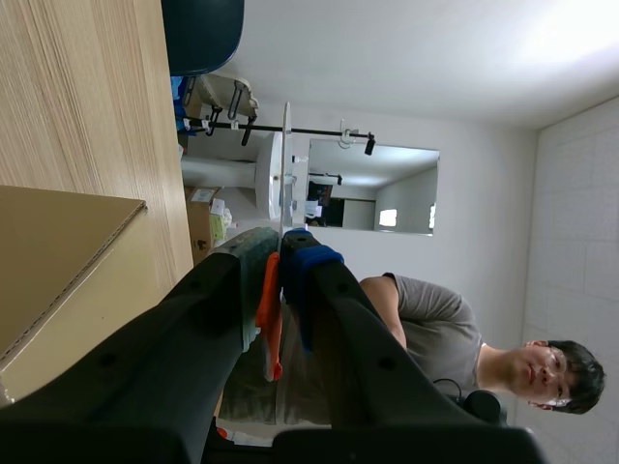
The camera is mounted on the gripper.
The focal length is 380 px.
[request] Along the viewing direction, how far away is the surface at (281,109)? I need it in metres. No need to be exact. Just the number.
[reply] 2.4
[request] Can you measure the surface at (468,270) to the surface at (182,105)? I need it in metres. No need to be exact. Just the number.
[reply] 2.0
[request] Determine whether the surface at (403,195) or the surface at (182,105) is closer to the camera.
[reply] surface at (182,105)
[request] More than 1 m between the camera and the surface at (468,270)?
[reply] yes
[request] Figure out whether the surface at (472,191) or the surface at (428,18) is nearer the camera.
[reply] surface at (428,18)
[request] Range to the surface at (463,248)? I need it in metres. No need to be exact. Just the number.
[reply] 2.5
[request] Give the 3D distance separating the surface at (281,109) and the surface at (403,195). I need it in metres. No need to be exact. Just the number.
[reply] 1.1
